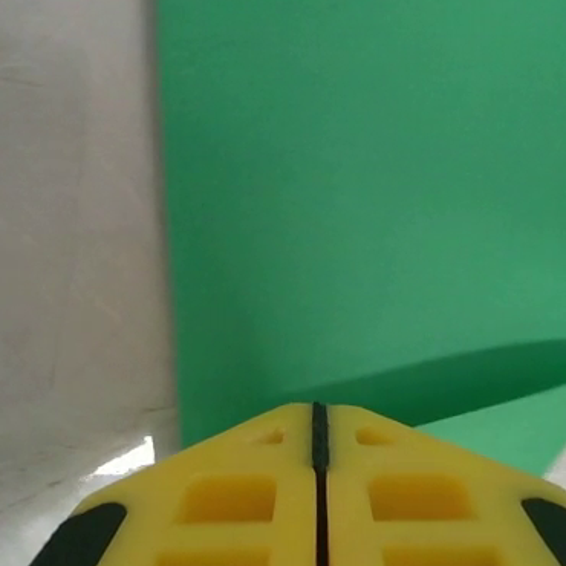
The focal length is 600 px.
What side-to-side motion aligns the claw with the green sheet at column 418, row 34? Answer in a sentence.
I need to move sideways to line up with the green sheet at column 418, row 34, and the move is 19 mm right.

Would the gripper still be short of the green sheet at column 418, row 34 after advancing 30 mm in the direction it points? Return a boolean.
true

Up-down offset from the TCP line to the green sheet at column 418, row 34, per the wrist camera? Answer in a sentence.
In tool coordinates, the vertical delta from the gripper's pointing axis to the green sheet at column 418, row 34 is 53 mm up.

